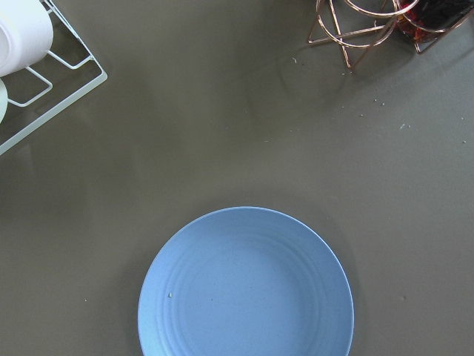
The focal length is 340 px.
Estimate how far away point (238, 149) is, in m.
0.406
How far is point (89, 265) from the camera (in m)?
0.389
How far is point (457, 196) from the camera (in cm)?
40.2
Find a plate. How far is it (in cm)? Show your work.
Position in the image: (246, 282)
Endpoints: (144, 281), (346, 281)
Span in the image = 346 - 144 = 202 px
True span: about 21.4 cm
Depth = focal length * true span / span in the image = 340 * 21.4 / 202 = 36.0 cm
